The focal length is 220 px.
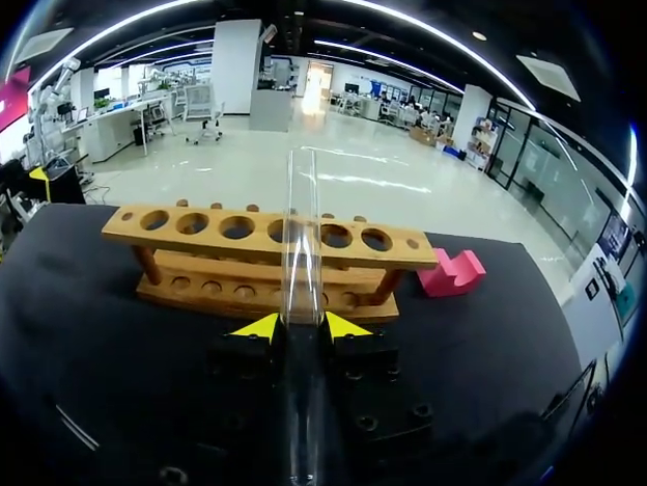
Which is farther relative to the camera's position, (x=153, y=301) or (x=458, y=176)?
(x=458, y=176)

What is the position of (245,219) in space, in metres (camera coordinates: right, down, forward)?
(-0.049, -0.015, 0.131)

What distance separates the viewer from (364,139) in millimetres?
3871

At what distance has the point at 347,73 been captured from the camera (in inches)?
193.98

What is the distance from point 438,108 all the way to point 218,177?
6872mm

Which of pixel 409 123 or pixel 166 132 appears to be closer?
pixel 166 132

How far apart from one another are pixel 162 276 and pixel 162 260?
0.02 meters

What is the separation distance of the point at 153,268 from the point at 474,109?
7424mm

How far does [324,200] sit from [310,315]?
1.90 m

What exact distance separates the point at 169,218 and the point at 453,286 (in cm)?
27.5

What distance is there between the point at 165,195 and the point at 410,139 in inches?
221.56

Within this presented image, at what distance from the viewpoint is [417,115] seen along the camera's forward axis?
17.949ft

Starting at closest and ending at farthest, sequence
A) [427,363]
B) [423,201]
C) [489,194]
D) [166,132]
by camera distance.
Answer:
[427,363] → [423,201] → [166,132] → [489,194]

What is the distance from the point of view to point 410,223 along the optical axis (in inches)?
78.45

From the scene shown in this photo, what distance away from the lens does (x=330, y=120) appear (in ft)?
14.89

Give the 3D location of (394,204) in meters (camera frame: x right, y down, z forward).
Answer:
(0.753, -0.405, 2.210)

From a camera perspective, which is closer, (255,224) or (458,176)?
(255,224)

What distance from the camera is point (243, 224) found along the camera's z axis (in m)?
0.13

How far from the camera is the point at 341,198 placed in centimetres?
203.9

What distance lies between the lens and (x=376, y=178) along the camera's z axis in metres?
2.64

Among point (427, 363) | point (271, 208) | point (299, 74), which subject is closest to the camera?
point (427, 363)

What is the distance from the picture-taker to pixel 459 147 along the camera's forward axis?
523.5 centimetres

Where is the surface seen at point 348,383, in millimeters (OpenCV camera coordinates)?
(10, 49, 64)
